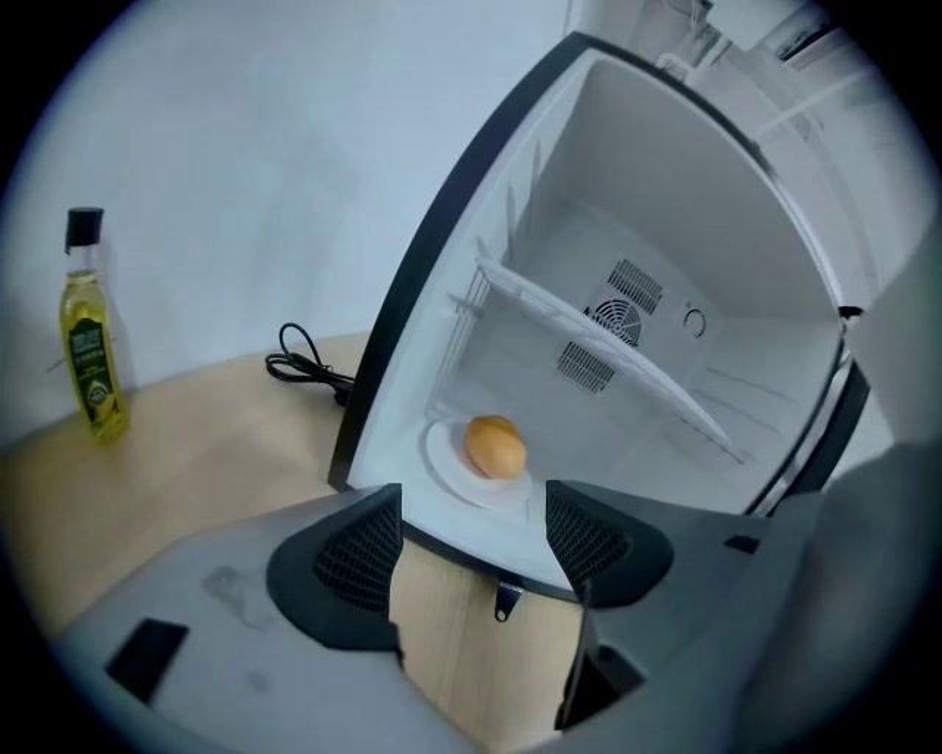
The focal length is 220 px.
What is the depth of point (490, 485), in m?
0.247
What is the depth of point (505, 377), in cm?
33.2
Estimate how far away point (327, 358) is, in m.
0.400
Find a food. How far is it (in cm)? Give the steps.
Location: (495, 446)
Endpoints: (496, 416), (496, 477)
Apparent size = 477 − 416 = 61 px
True size ≈ 7.5 cm
Distance = focal length × true size / apparent size = 220 × 7.5 / 61 = 27.0 cm
